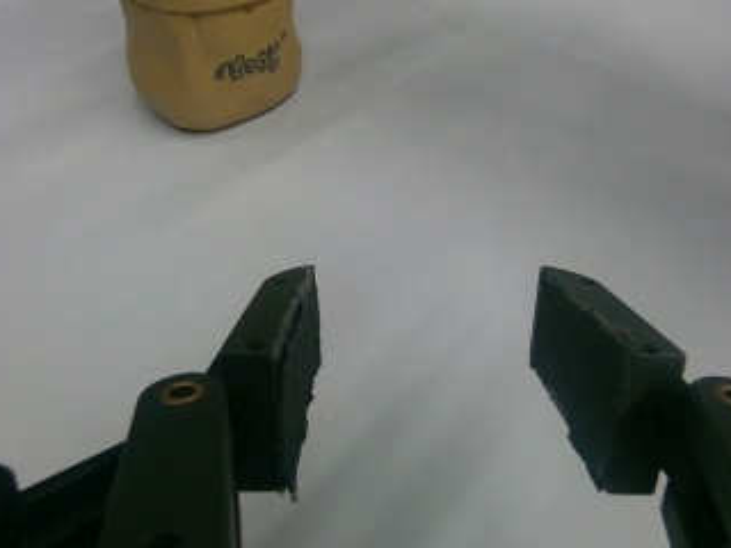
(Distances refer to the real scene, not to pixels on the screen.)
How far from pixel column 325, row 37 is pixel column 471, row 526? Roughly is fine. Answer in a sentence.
Taking depth into account, pixel column 471, row 526 and pixel column 325, row 37 are 28 cm apart.
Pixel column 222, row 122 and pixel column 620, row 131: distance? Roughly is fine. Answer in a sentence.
Pixel column 620, row 131 lies at a distance from pixel column 222, row 122 of about 22 cm.
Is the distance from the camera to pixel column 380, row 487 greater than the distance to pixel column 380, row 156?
no
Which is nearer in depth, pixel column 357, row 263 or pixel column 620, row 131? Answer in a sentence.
Between pixel column 357, row 263 and pixel column 620, row 131, the one closer to the camera is pixel column 357, row 263.
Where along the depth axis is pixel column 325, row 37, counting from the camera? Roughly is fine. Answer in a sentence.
The picture puts pixel column 325, row 37 at a depth of 31 cm.
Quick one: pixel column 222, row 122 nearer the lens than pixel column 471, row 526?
no
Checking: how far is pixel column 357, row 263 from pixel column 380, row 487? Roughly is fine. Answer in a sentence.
The direct distance between pixel column 357, row 263 and pixel column 380, row 487 works out to 9 cm.
